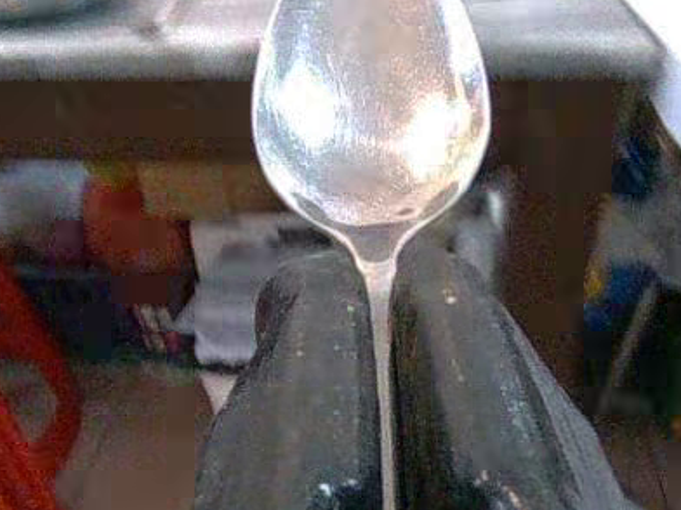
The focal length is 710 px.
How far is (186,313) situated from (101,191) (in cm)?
23.8

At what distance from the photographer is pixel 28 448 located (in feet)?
2.92

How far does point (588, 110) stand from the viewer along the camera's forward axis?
0.45 meters

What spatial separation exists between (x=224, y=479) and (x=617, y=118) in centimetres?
44.1

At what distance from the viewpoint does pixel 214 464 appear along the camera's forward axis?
0.202 ft

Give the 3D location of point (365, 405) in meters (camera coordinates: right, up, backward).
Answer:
(0.002, -0.014, -0.065)

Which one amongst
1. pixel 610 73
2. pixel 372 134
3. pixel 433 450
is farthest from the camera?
pixel 610 73

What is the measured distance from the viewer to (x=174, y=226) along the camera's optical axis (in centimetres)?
108.4

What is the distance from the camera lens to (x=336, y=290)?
8.9 cm

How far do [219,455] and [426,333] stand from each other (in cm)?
2.4

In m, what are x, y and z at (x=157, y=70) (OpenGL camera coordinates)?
(-0.120, 0.121, -0.459)

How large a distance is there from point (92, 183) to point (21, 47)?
63.9 centimetres

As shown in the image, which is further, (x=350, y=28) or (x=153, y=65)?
(x=153, y=65)

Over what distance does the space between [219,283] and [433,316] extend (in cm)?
95.2

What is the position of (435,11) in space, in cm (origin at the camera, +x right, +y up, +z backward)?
(1.6, 4.1, -11.9)

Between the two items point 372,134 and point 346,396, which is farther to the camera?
point 372,134

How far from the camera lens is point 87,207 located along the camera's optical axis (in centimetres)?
109.7

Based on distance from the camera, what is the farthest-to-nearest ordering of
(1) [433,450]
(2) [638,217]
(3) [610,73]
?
1. (2) [638,217]
2. (3) [610,73]
3. (1) [433,450]

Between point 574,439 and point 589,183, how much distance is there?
0.45 meters

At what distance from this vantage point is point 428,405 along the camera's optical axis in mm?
66

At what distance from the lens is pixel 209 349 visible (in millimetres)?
977

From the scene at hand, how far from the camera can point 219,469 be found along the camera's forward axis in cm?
6.1

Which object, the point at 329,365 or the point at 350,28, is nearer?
the point at 329,365
